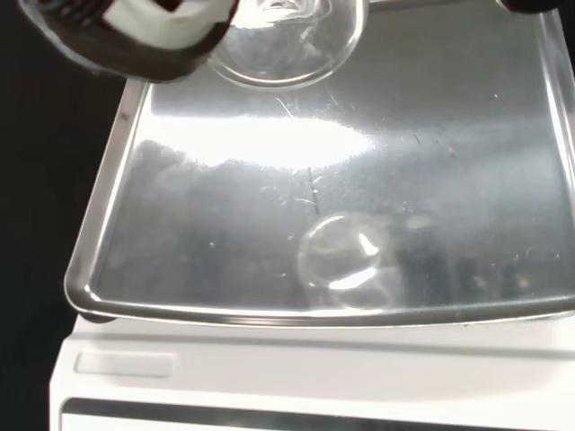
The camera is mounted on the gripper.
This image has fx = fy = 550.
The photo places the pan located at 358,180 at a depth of 209 millimeters.
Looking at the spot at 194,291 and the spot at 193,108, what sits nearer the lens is the spot at 194,291.
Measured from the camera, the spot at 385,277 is 186 millimeters away.
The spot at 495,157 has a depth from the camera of 201 millimeters.
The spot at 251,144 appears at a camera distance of 230 millimeters.
